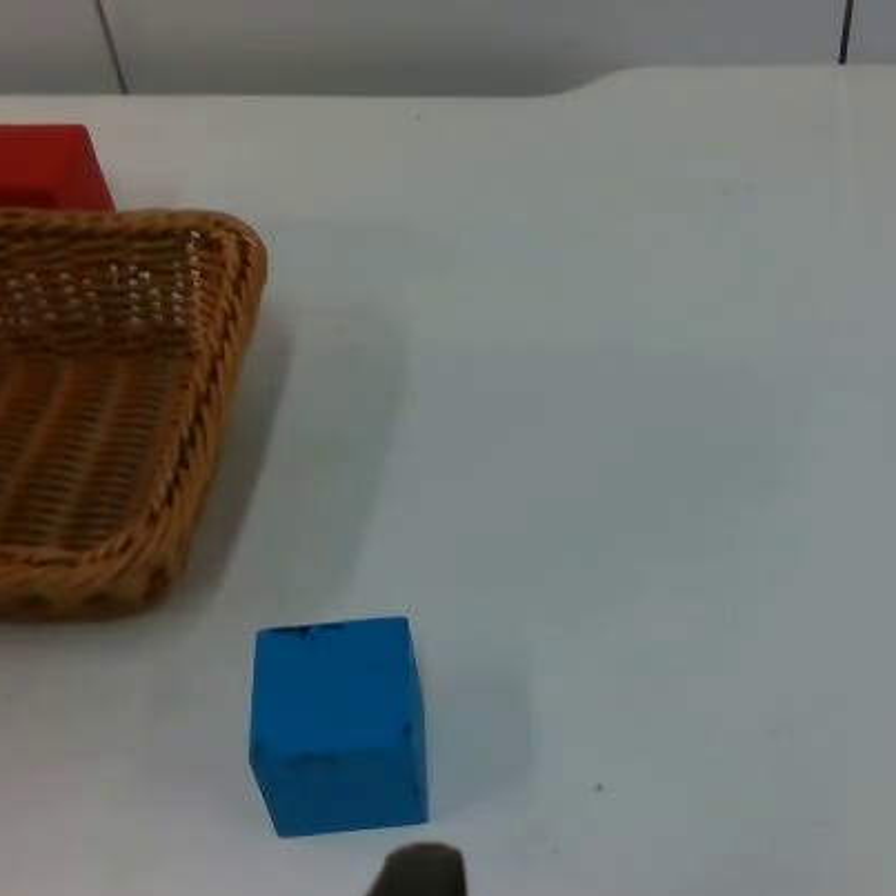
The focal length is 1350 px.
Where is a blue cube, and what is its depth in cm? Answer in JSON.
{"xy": [336, 699], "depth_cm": 41.0}
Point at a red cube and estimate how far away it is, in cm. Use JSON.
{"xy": [21, 165], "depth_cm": 62.1}
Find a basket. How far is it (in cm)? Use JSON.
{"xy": [25, 367], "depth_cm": 58.0}
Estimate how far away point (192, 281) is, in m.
0.56
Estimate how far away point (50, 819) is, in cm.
44.6
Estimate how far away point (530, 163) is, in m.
0.68
